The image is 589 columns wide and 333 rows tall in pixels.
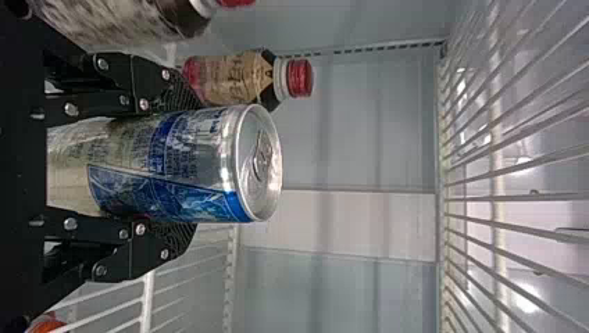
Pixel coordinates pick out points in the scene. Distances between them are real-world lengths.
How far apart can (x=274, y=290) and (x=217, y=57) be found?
32.3 cm

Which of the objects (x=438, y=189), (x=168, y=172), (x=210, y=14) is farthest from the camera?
(x=438, y=189)

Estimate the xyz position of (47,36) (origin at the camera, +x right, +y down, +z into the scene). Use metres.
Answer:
(-0.078, -0.040, 0.093)

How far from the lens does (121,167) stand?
128mm

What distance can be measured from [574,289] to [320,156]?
336 millimetres

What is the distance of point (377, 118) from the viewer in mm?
421

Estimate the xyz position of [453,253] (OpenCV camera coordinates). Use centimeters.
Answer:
(16.9, 9.7, 32.8)

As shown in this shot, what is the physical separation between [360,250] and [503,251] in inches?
8.63

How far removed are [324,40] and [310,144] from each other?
0.470 ft

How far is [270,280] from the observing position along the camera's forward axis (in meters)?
0.44

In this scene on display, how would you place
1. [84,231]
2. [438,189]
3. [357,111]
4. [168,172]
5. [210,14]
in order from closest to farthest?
[84,231]
[168,172]
[210,14]
[438,189]
[357,111]

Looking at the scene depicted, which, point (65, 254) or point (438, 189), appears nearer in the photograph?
point (65, 254)

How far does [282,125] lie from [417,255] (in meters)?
0.26

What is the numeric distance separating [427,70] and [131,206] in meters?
0.40

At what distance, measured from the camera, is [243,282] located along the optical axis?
44.6cm

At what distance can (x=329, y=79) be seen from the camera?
0.44 m

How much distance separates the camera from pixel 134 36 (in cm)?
17.3

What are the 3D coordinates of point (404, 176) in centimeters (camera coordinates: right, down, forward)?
(14.2, 1.6, 40.5)

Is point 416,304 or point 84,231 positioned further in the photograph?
point 416,304

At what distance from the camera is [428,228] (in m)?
0.37

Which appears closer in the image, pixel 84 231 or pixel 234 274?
pixel 84 231

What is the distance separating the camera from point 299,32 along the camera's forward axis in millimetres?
371

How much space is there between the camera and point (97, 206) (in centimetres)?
13.7
